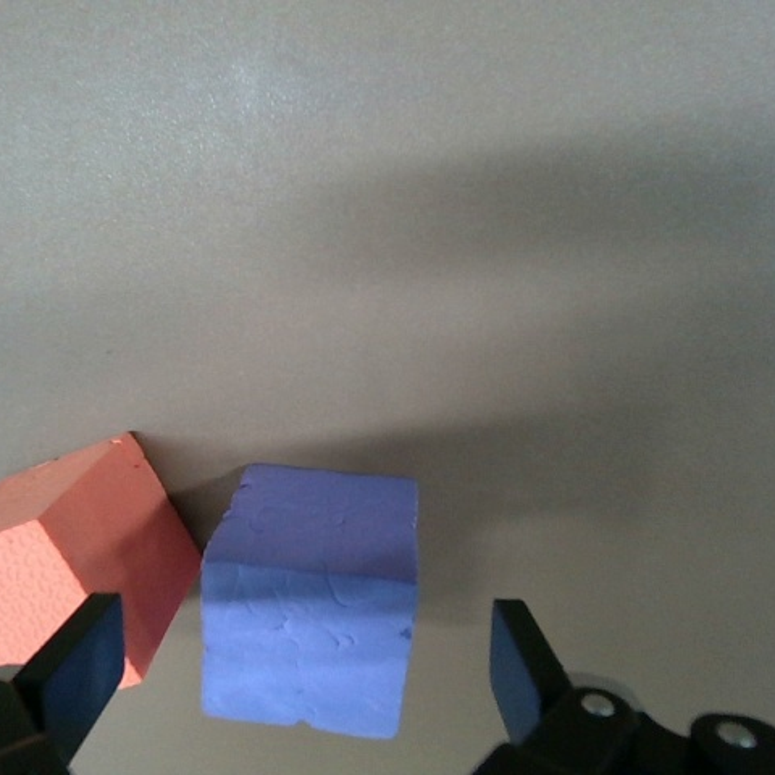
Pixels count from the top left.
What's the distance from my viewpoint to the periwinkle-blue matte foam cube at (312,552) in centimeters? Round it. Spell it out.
Eighteen centimetres

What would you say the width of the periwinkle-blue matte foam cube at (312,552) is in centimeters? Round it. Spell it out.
Six centimetres

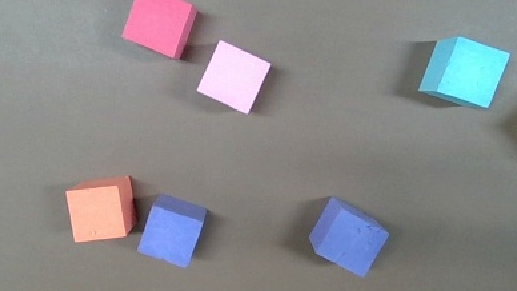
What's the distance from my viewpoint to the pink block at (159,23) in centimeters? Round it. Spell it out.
Fifty-four centimetres

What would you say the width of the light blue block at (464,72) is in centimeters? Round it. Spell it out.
Seven centimetres

